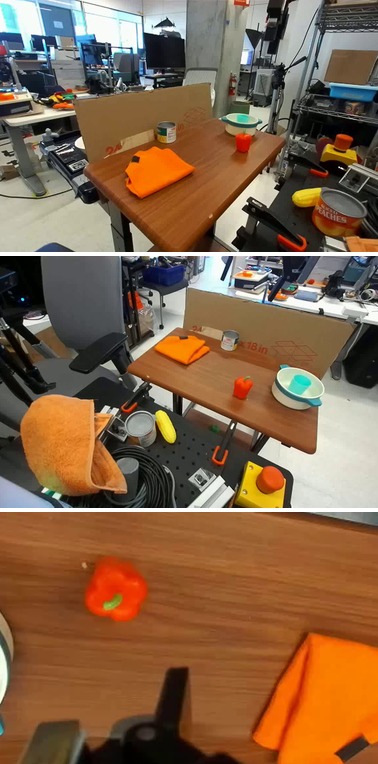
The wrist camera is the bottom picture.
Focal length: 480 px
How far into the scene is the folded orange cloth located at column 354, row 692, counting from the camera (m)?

The camera is 0.511m from the folded orange cloth located at column 354, row 692.

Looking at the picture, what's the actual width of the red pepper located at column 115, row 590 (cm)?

4.6cm

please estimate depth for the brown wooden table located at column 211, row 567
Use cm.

Close to 44.8cm.

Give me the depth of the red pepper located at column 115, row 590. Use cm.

The camera is 37.7cm from the red pepper located at column 115, row 590.

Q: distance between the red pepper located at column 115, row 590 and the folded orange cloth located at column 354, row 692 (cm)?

27.5cm

